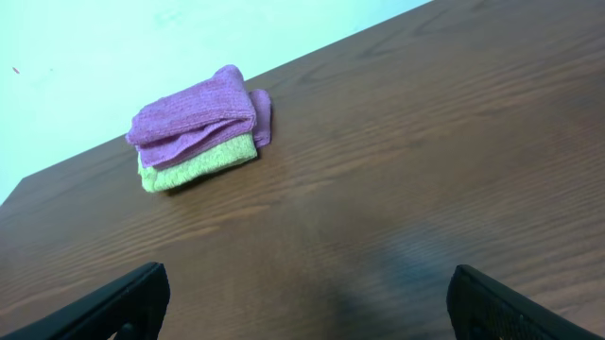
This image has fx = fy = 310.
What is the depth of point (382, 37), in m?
0.534
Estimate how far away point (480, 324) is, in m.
0.080
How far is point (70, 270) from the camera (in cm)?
36.7
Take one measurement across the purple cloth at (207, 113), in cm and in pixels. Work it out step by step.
Actual size ~ 19.2 cm
Edges: (128, 131), (269, 100)
Size in the image = sqrt((269 - 128)**2 + (131 - 100)**2) = 144 px
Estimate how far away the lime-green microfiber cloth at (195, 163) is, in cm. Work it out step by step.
Actual size ~ 14.1 cm
Edges: (141, 176), (255, 150)
Size in the image = sqrt((255 - 141)**2 + (176 - 150)**2) = 117 px
Distance from the camera = focal length * actual size / size in the image = 310 * 14.1 / 117 = 37.4 cm
